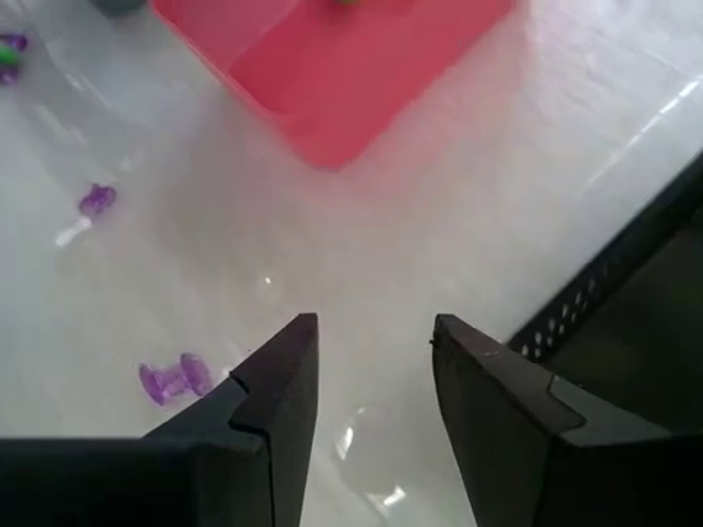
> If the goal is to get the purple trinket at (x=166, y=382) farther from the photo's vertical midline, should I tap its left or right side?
Right
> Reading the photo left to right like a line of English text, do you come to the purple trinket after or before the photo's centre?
Before
